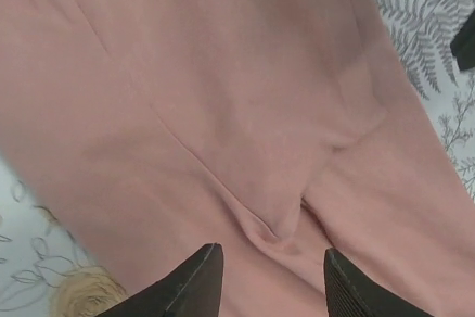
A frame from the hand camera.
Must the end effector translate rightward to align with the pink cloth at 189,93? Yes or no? No
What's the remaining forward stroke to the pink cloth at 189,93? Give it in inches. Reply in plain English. Measured along the approach axis, the fingertips are short of the pink cloth at 189,93 by 4.6 inches.
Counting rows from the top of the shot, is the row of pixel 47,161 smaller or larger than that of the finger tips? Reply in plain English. The row number is smaller for pixel 47,161.
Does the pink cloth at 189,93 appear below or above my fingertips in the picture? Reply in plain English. In the picture, the pink cloth at 189,93 is above the fingertips.
